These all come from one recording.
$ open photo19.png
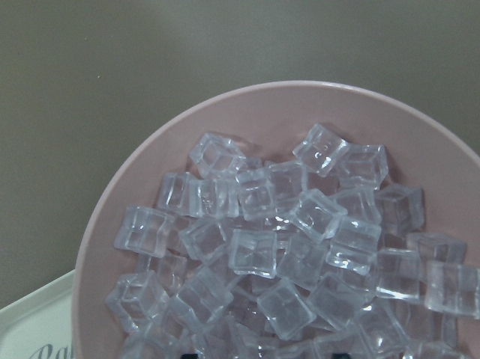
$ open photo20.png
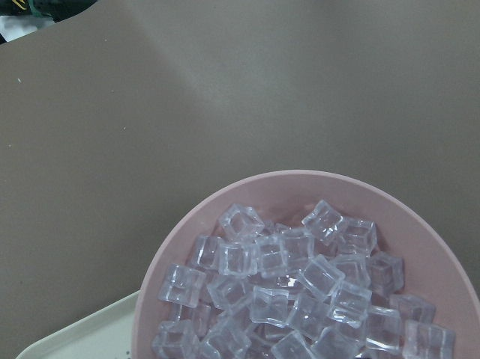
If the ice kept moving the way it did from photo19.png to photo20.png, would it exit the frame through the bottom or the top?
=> the bottom
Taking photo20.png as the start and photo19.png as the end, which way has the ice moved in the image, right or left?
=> right
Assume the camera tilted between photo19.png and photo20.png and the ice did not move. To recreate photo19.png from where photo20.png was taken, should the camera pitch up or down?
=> down
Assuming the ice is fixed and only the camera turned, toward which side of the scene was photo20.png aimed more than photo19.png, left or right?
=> right
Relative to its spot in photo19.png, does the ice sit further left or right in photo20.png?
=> left
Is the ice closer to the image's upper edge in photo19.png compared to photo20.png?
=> yes
